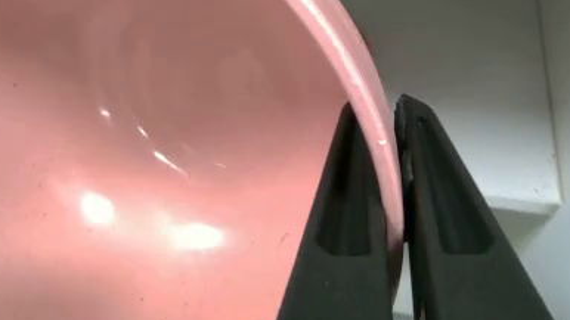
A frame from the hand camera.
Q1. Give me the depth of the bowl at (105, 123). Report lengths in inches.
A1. 6.3 inches.

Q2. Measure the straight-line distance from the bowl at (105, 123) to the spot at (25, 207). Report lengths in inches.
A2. 1.3 inches.

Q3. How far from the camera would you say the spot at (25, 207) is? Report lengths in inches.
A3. 6.1 inches.

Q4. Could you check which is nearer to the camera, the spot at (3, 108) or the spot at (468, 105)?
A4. The spot at (3, 108).

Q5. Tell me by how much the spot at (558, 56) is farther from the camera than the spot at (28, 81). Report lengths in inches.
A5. 6.4 inches.

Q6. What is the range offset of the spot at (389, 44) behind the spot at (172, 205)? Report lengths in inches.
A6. 8.8 inches.

